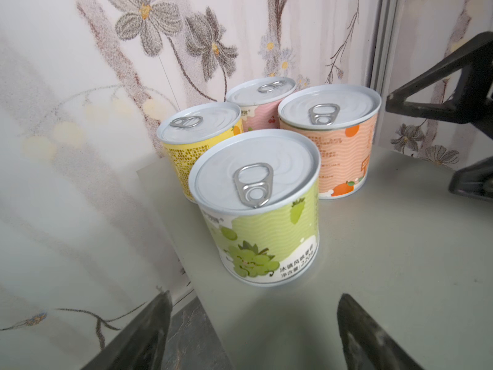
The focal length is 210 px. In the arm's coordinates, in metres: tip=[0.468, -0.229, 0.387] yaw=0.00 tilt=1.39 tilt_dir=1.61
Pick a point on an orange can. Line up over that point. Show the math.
Orange can: pixel (331, 113)
Spot straight below the gripper: (261, 328)
Error right in the image ≈ 0.066 m
Error up in the image ≈ 0.103 m
Image right, in the arm's axes = (cos(yaw), sin(yaw)) = (cos(0.00), sin(0.00)) = (1.000, 0.000)
Image up, in the arm's axes = (-sin(yaw), cos(yaw)) = (0.000, 1.000)
Move = error right × image right + error up × image up = 0.066 × (1.000, 0.000) + 0.103 × (0.000, 1.000) = (0.066, 0.103) m
Target = tip + move = (0.468, -0.229) + (0.066, 0.103) = (0.534, -0.126) m
Distance to move = √(0.066² + 0.103²) = 0.122 m
Lined up before the move (within 0.02 m)? 0.122 ≥ 0.02, so no
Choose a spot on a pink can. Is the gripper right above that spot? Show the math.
Pink can: pixel (257, 114)
Spot straight below the gripper: (261, 328)
Error right in the image ≈ 0.012 m
Error up in the image ≈ 0.149 m
Image right, in the arm's axes = (cos(yaw), sin(yaw)) = (cos(0.00), sin(0.00)) = (1.000, 0.000)
Image up, in the arm's axes = (-sin(yaw), cos(yaw)) = (0.000, 1.000)
Move = error right × image right + error up × image up = 0.012 × (1.000, 0.000) + 0.149 × (0.000, 1.000) = (0.012, 0.149) m
Target = tip + move = (0.468, -0.229) + (0.012, 0.149) = (0.480, -0.080) m
Distance to move = √(0.012² + 0.149²) = 0.149 m
Lined up (within 0.02 m)? 0.149 ≥ 0.02, so no
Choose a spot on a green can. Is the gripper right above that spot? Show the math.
Green can: pixel (253, 179)
Spot straight below the gripper: (261, 328)
Error right in the image ≈ 0.008 m (measured parallel to the ground, though from here the point appears left of the landing spot)
Error up in the image ≈ 0.044 m
Image right, in the arm's axes = (cos(yaw), sin(yaw)) = (cos(0.00), sin(0.00)) = (1.000, 0.000)
Image up, in the arm's axes = (-sin(yaw), cos(yaw)) = (0.000, 1.000)
Move = error right × image right + error up × image up = 0.008 × (1.000, 0.000) + 0.044 × (0.000, 1.000) = (0.008, 0.044) m
Target = tip + move = (0.468, -0.229) + (0.008, 0.044) = (0.476, -0.185) m
Distance to move = √(0.008² + 0.044²) = 0.045 m
Lined up (within 0.02 m)? 0.045 ≥ 0.02, so no
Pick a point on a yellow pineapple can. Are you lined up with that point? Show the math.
Yellow pineapple can: pixel (206, 124)
Spot straight below the gripper: (261, 328)
Error right in the image ≈ -0.033 m
Error up in the image ≈ 0.129 m
Image right, in the arm's axes = (cos(yaw), sin(yaw)) = (cos(0.00), sin(0.00)) = (1.000, 0.000)
Image up, in the arm's axes = (-sin(yaw), cos(yaw)) = (0.000, 1.000)
Move = error right × image right + error up × image up = -0.033 × (1.000, 0.000) + 0.129 × (0.000, 1.000) = (-0.033, 0.129) m
Target = tip + move = (0.468, -0.229) + (-0.033, 0.129) = (0.435, -0.100) m
Distance to move = √((-0.033)² + 0.129²) = 0.133 m
Lined up (within 0.02 m)? 0.133 ≥ 0.02, so no
